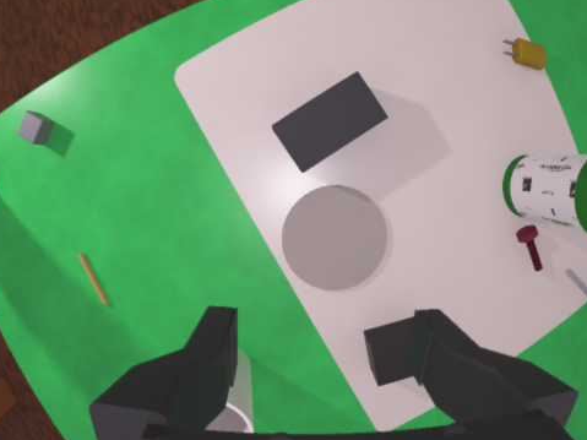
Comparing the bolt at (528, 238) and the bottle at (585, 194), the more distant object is the bolt.
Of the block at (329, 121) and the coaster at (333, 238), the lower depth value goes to the block.
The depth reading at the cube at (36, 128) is 30 centimetres.
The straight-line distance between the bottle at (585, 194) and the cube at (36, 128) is 47 centimetres.
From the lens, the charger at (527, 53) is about 31 centimetres away.
